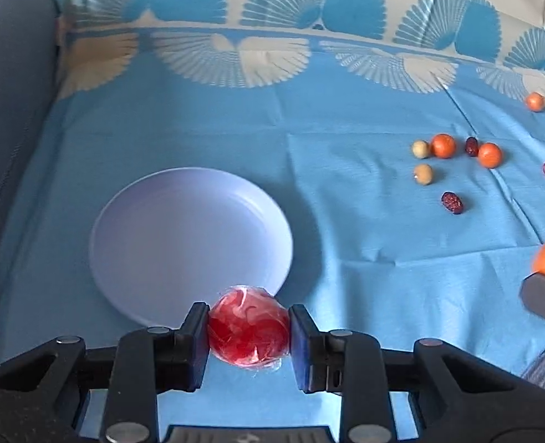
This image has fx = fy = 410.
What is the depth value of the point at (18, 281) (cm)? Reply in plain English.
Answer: 34.0 cm, roughly.
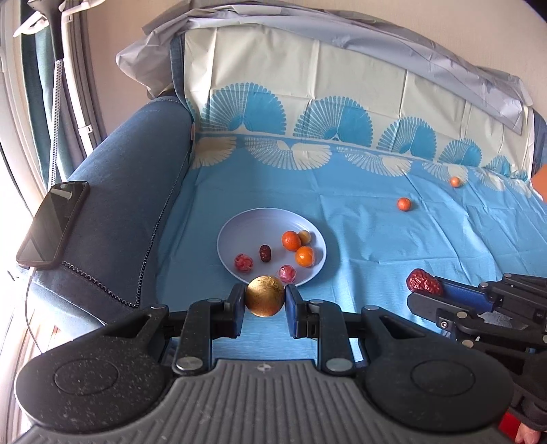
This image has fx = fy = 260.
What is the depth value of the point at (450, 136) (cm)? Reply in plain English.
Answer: 74.6 cm, roughly.
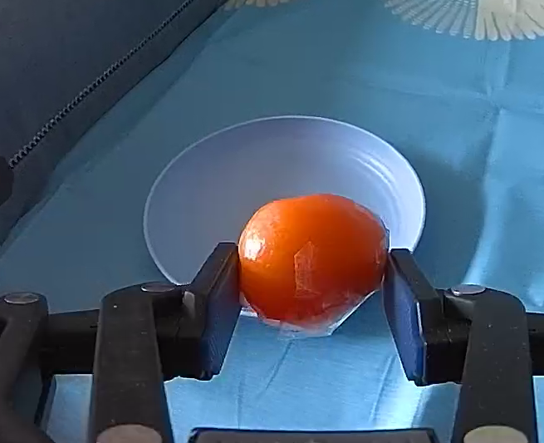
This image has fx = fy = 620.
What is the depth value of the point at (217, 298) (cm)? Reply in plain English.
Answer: 11.1 cm, roughly.
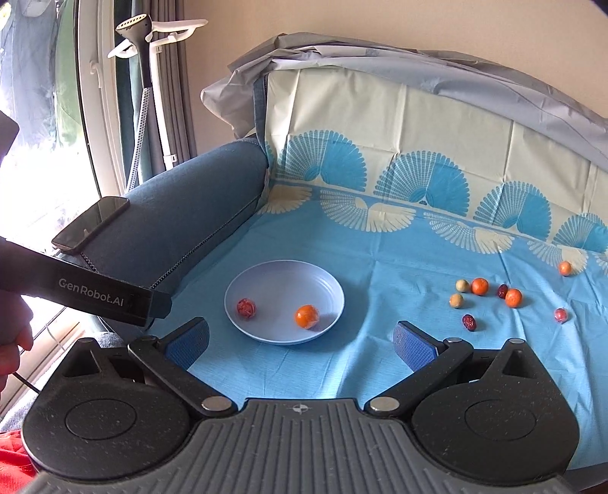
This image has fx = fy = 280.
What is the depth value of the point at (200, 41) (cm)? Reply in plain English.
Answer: 84.3 cm, roughly.
